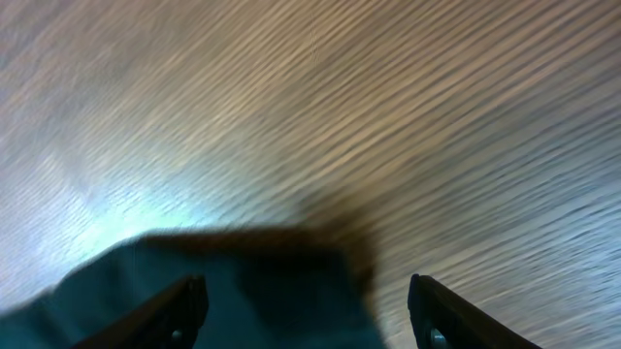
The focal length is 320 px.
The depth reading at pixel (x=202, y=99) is 129 millimetres.
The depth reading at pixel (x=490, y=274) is 108 millimetres.
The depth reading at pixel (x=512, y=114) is 103 millimetres.
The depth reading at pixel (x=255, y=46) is 122 millimetres.
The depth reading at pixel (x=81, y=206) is 148 millimetres.
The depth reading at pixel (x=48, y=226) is 155 millimetres.
